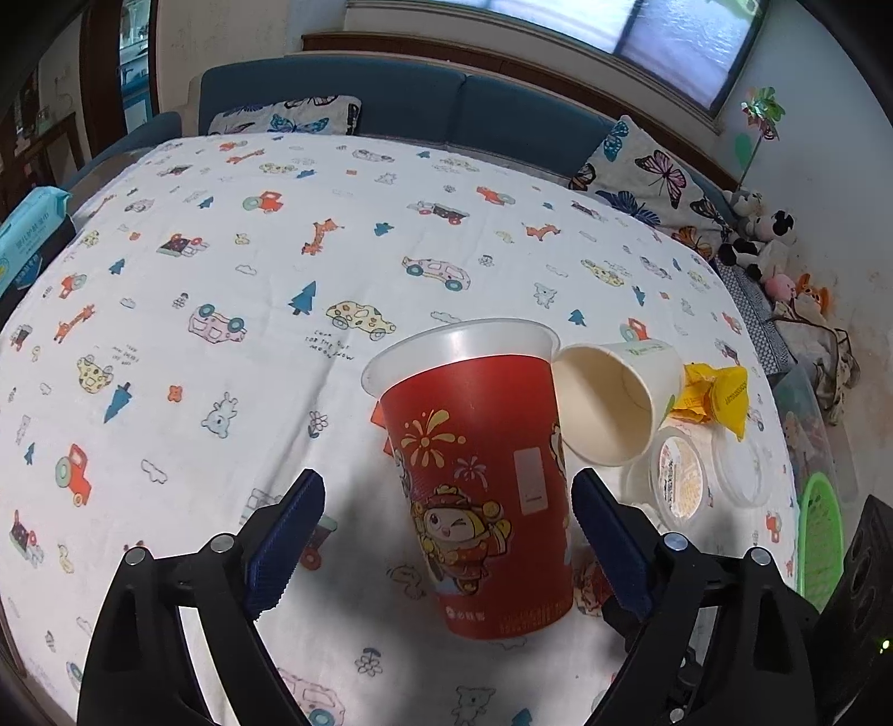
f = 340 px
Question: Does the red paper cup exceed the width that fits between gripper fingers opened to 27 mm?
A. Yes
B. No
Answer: A. Yes

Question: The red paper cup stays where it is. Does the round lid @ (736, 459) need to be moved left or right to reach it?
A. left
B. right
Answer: A. left

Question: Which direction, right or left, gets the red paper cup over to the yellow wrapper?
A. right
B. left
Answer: A. right

